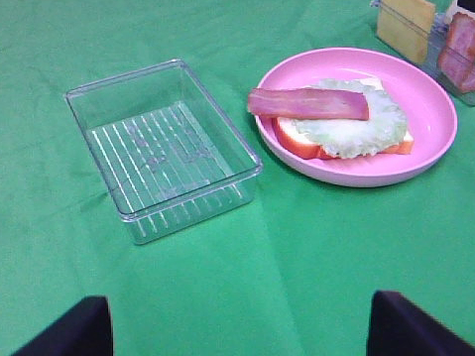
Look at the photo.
Question: how far forward must the claw go to be level with the pink bacon strip at 306,102
Answer: Approx. 41.0 cm.

Question: how much left or right till im lined up with the pink bacon strip at 306,102
Answer: Right: 7.8 cm.

